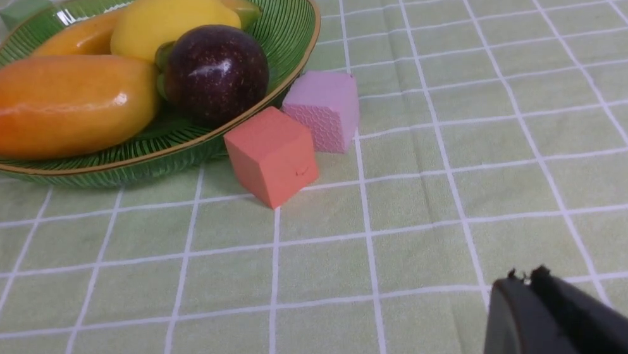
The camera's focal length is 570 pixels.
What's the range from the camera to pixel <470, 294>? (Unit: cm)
25.6
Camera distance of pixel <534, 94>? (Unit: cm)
35.0
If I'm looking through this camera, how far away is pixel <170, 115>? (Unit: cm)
38.8
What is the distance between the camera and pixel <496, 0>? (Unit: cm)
43.8
